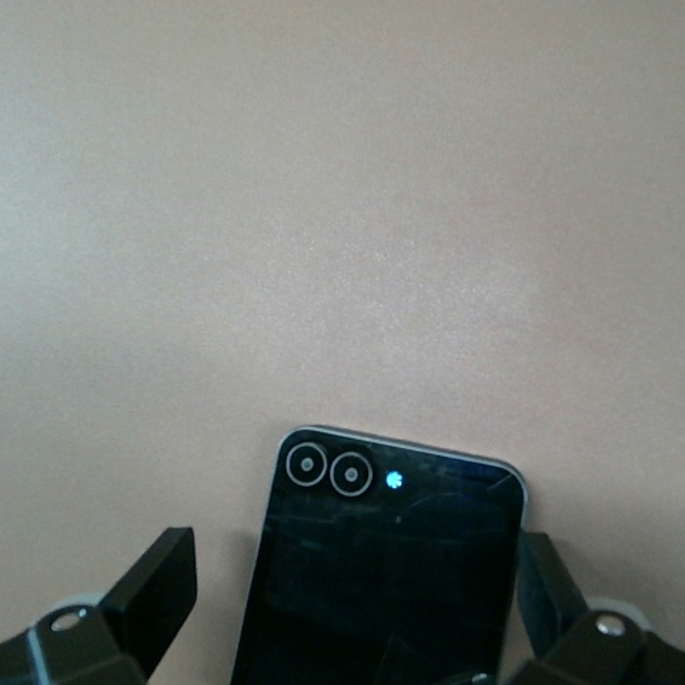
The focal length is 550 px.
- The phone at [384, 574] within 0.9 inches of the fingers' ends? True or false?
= True
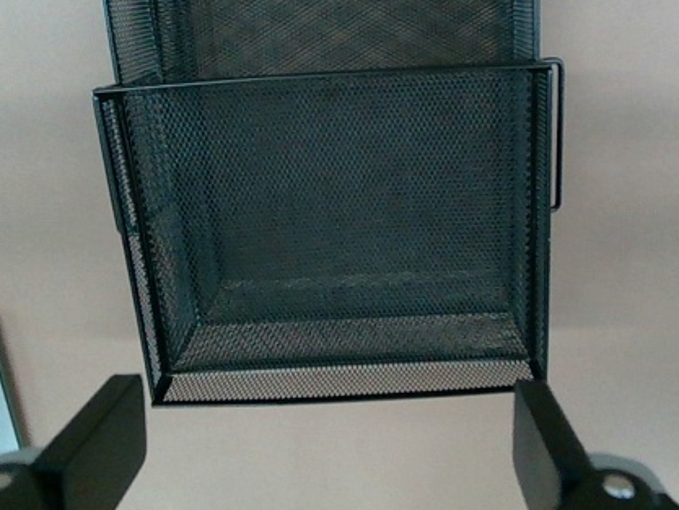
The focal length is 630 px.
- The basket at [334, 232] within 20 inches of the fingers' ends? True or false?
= True
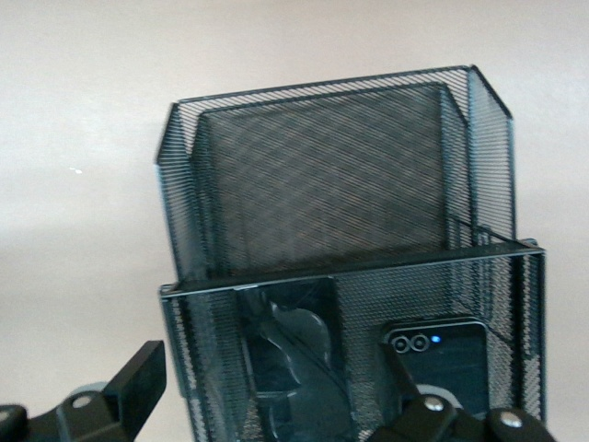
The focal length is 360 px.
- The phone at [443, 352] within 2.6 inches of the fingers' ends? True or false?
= False
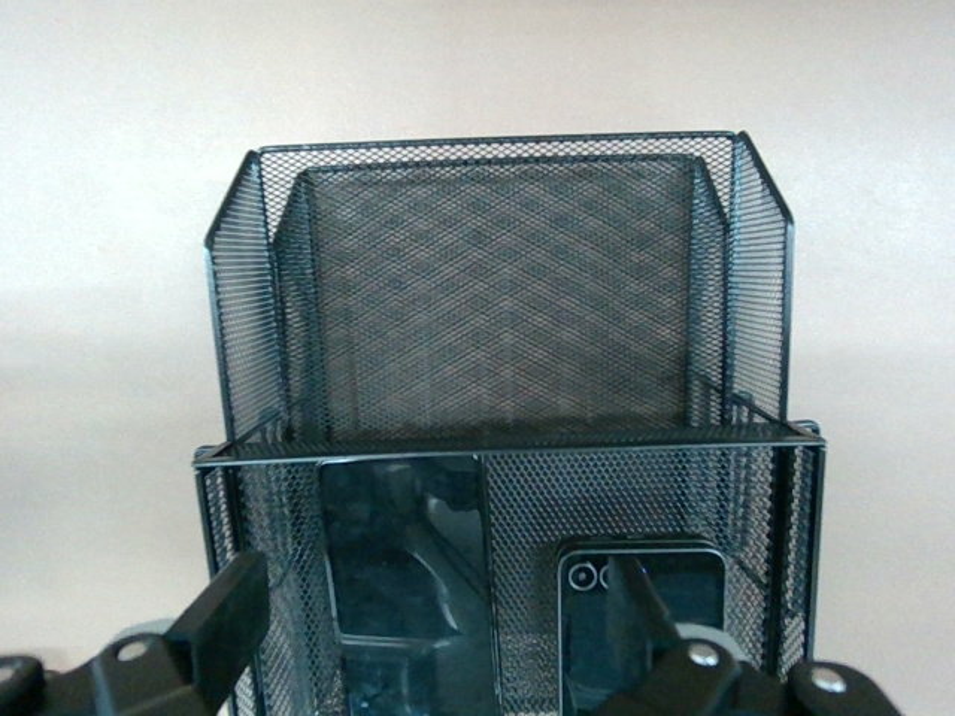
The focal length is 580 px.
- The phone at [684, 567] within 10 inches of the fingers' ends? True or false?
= True
